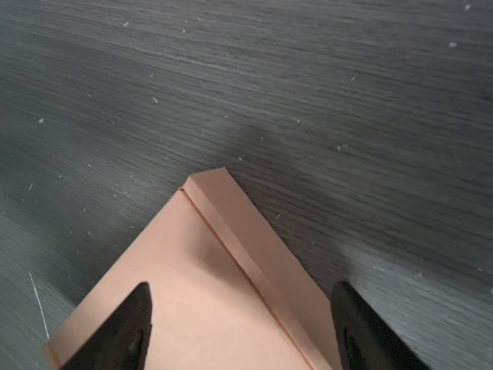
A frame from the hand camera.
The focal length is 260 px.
Query: Sideways and up-down adjustment to point the claw at the paper box at pixel column 243, row 310? Answer in inches.
Result: In its own frame, the gripper should go toward the paper box at pixel column 243, row 310 by 0.0 inches right and 0.6 inches down.
